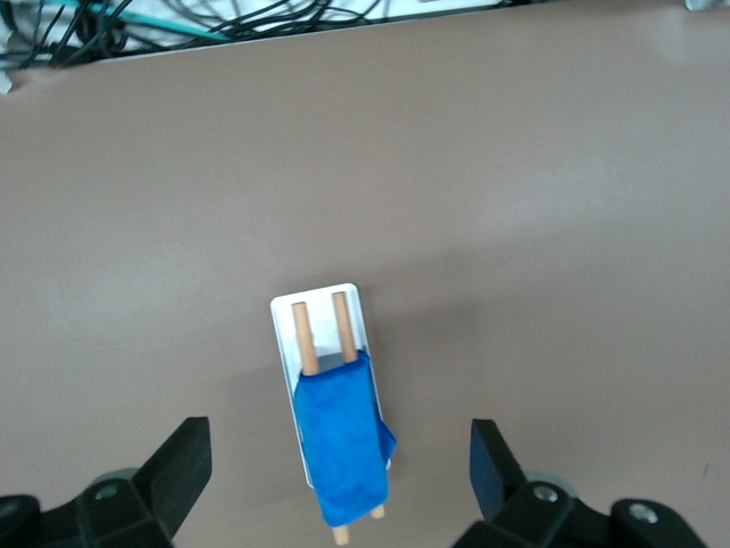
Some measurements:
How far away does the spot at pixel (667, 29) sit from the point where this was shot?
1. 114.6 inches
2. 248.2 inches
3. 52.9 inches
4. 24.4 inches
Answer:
4
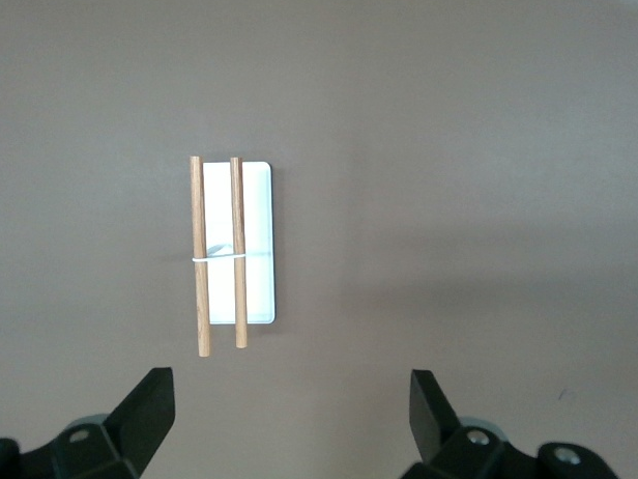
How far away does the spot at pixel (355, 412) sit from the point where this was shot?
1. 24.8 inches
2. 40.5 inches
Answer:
1
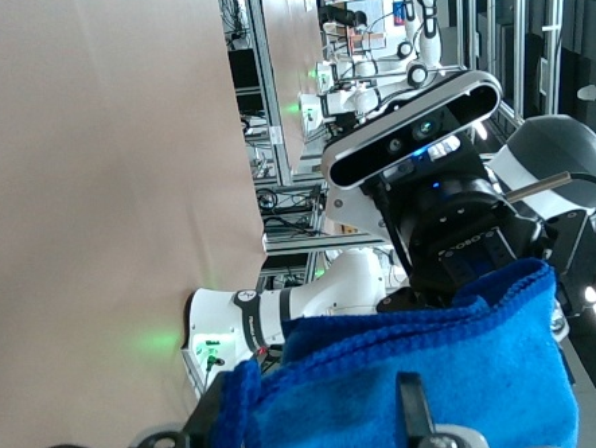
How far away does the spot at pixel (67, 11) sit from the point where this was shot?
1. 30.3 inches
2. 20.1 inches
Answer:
1
